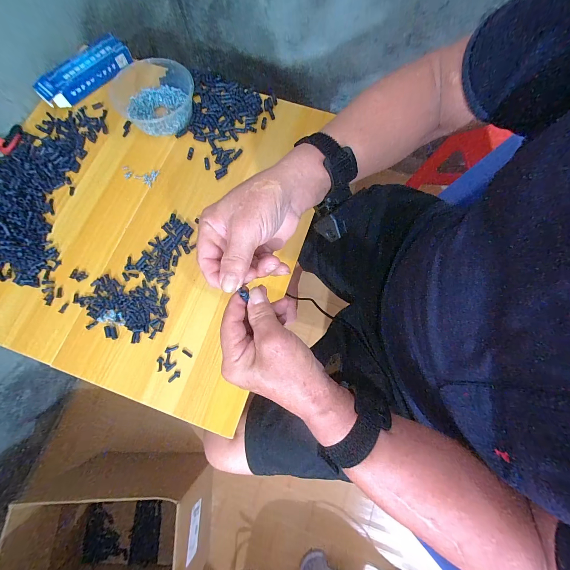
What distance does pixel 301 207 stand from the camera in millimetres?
262

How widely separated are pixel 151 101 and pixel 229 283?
48.2 cm

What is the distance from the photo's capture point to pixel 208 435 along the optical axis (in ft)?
1.30

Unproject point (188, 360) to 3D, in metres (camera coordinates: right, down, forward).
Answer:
(-0.146, 0.114, 0.399)

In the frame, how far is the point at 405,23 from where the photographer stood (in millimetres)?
656

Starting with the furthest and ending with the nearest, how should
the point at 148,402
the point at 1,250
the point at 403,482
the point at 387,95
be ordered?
the point at 1,250 > the point at 148,402 > the point at 387,95 > the point at 403,482

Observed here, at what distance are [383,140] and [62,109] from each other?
0.59 meters

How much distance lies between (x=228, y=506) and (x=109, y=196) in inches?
34.92

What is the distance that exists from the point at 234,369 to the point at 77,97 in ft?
2.02

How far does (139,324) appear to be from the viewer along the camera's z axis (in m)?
0.41

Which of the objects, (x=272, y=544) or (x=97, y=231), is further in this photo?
(x=272, y=544)

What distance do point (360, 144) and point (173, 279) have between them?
1.089 ft

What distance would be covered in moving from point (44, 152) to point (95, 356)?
1.256ft

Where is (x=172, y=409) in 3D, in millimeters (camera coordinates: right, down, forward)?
(-163, 181, 381)

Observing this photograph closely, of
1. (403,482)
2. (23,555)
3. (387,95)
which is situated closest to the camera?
(403,482)

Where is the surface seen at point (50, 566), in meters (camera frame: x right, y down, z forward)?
(-0.570, 0.683, 0.638)

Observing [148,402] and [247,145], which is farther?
[247,145]

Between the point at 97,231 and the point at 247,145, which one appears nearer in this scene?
the point at 97,231

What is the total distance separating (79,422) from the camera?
803mm

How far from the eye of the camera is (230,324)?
23.4 cm

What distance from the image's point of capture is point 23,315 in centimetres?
40.8

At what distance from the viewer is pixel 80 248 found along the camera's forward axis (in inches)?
17.13

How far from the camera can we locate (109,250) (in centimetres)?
43.6
